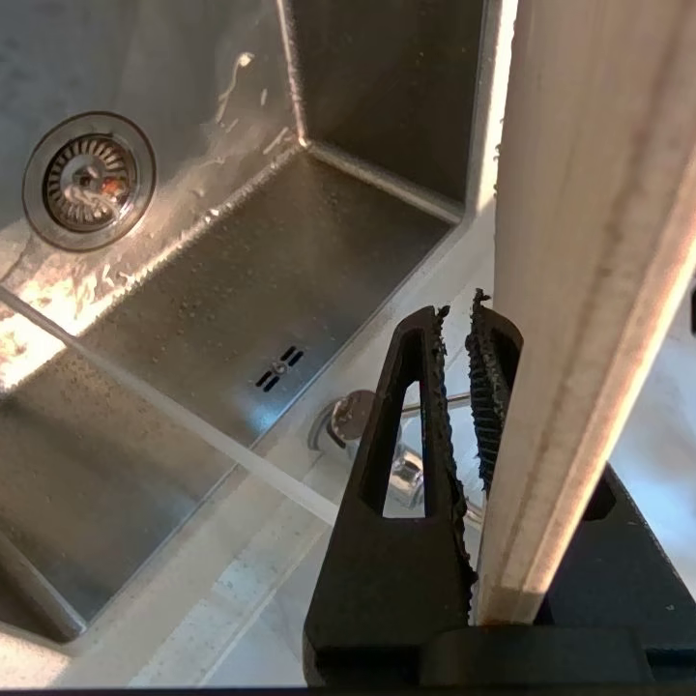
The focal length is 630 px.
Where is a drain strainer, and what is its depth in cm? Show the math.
Position in the image: (88, 182)
Edge pixels: (88, 113), (88, 249)
Size in pixels = 249 - 113 = 136 px
Real size ~ 11.1 cm
Depth = focal length * real size / size in pixels = 630 * 11.1 / 136 = 51.4 cm
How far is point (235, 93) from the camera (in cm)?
57.6
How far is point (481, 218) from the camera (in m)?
0.655
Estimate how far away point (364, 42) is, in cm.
55.4
